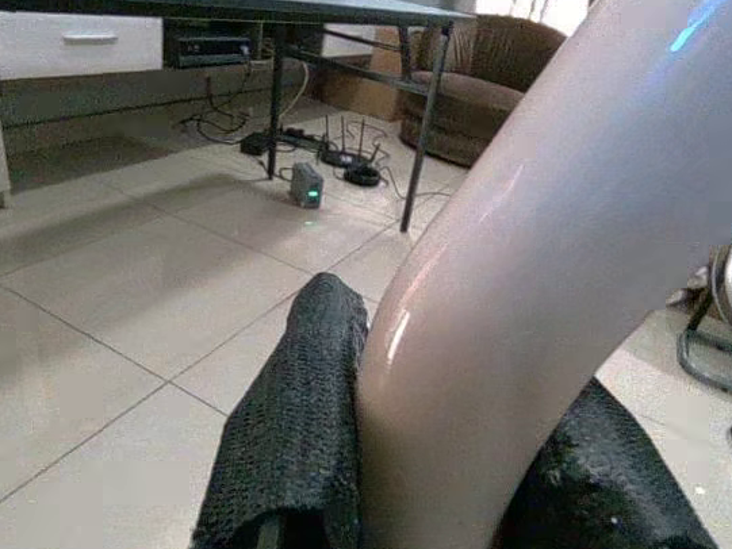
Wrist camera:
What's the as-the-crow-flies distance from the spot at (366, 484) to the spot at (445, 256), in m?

0.028 metres

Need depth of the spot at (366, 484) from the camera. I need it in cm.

6.4 centimetres

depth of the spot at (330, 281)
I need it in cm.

9.8 centimetres

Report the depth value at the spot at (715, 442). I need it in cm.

100.8 centimetres

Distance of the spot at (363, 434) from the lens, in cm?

6.3 centimetres

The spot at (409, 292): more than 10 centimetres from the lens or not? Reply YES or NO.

NO

